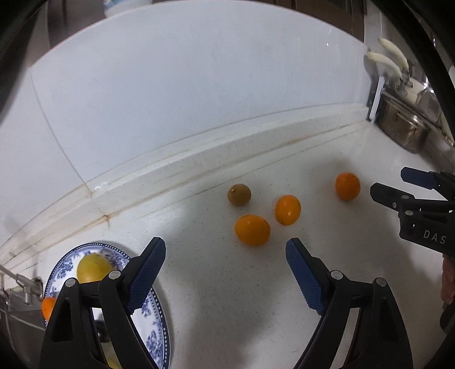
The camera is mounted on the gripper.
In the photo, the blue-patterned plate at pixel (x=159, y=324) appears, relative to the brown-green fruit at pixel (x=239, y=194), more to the left.
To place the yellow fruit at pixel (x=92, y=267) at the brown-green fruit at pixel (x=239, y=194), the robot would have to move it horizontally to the right in the image.
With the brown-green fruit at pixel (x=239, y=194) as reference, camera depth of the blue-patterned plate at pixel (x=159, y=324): closer.
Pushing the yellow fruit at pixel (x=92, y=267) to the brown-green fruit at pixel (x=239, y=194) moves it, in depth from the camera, farther
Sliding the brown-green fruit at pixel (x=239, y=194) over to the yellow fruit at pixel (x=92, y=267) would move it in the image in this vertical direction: down.
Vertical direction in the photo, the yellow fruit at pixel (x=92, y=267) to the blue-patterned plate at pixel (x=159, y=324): down.
